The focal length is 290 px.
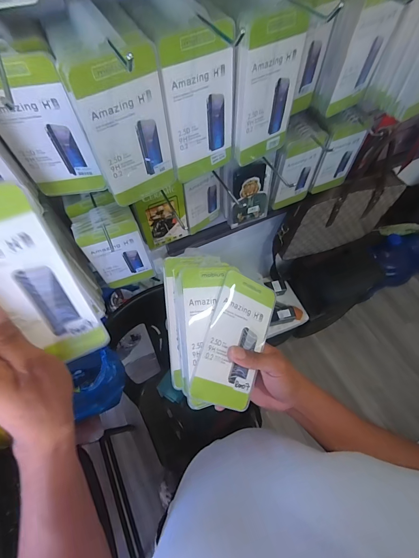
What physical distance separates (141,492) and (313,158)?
135.4 cm

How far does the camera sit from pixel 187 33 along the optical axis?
0.274 metres

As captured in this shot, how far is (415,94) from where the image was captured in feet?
1.387

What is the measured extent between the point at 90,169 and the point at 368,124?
494 millimetres

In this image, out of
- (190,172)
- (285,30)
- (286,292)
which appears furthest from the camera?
(286,292)

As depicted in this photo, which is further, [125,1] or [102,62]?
[125,1]

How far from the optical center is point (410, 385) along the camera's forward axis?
1.350 metres

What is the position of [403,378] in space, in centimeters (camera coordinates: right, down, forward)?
(93.1, 47.5, 137.1)

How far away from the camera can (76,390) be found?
2.233 ft

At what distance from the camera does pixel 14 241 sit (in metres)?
0.217

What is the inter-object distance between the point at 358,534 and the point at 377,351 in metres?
1.469

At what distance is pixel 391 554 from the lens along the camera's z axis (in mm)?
167

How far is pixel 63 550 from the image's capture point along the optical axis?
25.2cm

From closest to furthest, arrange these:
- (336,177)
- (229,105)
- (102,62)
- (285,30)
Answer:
(102,62)
(285,30)
(229,105)
(336,177)

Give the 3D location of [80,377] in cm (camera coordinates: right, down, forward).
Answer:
(-31.0, 23.6, 68.7)

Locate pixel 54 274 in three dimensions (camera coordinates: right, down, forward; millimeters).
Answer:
(-130, -4, 239)

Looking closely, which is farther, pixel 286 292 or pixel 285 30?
pixel 286 292

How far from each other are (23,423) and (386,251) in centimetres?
144.8

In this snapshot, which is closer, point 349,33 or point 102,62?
point 102,62

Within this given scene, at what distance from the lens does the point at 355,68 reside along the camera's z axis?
413 mm

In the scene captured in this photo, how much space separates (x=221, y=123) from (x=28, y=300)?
0.990 feet

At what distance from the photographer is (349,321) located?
4.944ft

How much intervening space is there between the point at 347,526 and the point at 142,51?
41.1 cm
